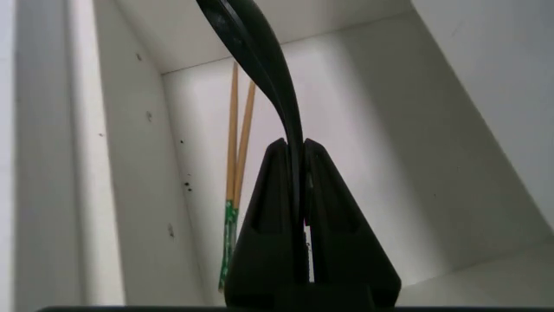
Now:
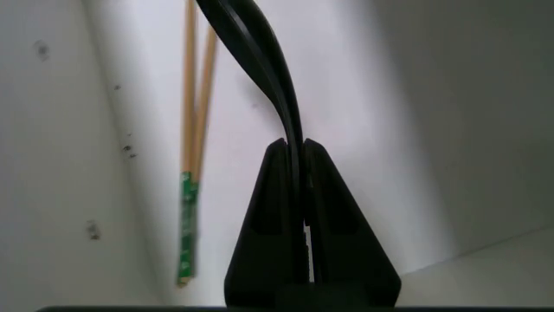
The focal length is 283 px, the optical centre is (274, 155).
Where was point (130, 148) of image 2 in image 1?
[188, 184]
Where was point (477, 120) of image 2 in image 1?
[444, 157]
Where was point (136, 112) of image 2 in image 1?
[194, 158]
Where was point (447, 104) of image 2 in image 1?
[420, 146]
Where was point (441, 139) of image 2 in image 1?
[418, 171]
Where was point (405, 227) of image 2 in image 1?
[399, 240]
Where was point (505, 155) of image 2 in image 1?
[470, 182]
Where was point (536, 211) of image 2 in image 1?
[502, 225]
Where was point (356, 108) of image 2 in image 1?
[353, 151]
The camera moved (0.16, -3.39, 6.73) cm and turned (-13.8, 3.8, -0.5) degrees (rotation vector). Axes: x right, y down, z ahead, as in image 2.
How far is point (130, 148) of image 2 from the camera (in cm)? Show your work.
Same point in image 1: (188, 184)
Lens distortion: small
With the camera's turn undone = (188, 184) rotated by (13.8, -3.8, 0.5) degrees = (167, 114)
Shift in x = 167 - 130 = 37 px
Pixels from centre = 167 - 274 = -107 px
Depth = (focal length * move right - pixels from centre * move ahead) / shift = (283 * 0.16 - (-107) * 6.73) / 37 = (45.28 - (-720.11)) / 37 = 765.39 / 37 = 20.7 cm
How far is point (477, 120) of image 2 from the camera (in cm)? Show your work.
Same point in image 1: (444, 157)
Lens distortion: small
With the camera's turn undone = (444, 157) rotated by (13.8, -3.8, 0.5) degrees = (424, 90)
Shift in x = 424 - 477 = -53 px
Pixels from centre = 424 - 274 = 150 px
Depth = (focal length * move right - pixels from centre * move ahead) / shift = (283 * 0.16 - 150 * 6.73) / (-53) = (45.28 - 1009.5) / (-53) = -964.22 / (-53) = 18.2 cm
